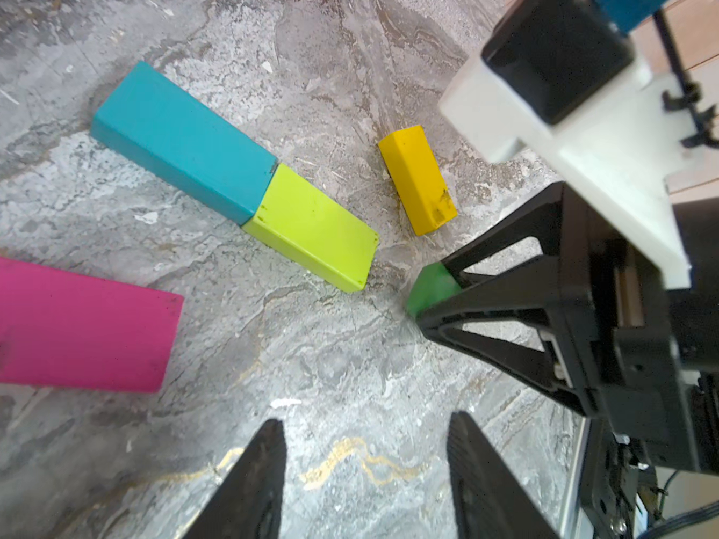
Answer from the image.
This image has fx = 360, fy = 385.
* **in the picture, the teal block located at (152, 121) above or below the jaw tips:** above
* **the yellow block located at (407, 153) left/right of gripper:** right
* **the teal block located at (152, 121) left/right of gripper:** left
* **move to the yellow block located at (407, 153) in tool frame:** right 2.3 cm, up 2.7 cm and forward 14.5 cm
